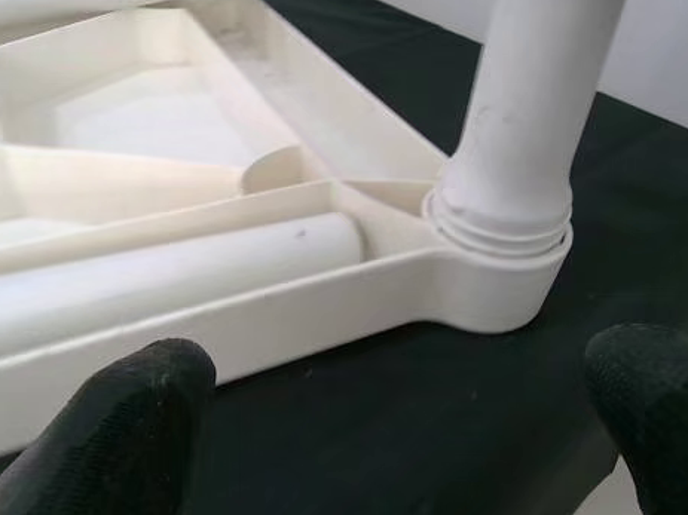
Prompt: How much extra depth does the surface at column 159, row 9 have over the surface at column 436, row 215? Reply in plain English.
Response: In this image, the surface at column 159, row 9 is behind the surface at column 436, row 215 by roughly 0.15 metres.

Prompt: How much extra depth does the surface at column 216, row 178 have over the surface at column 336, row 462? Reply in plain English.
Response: In this image, the surface at column 216, row 178 is behind the surface at column 336, row 462 by roughly 0.04 metres.

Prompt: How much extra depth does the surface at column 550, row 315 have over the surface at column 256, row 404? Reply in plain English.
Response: In this image, the surface at column 550, row 315 is behind the surface at column 256, row 404 by roughly 0.04 metres.

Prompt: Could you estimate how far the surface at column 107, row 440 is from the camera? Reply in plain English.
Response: The distance from the camera to the surface at column 107, row 440 is 0.07 metres.

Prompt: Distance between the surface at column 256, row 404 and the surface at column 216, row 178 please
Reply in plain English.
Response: The vector from the surface at column 256, row 404 to the surface at column 216, row 178 has a length of 0.08 metres.

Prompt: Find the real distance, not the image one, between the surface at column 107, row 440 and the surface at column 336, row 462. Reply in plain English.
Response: The estimated distance from the surface at column 336, row 462 to the surface at column 107, row 440 is 0.13 metres.

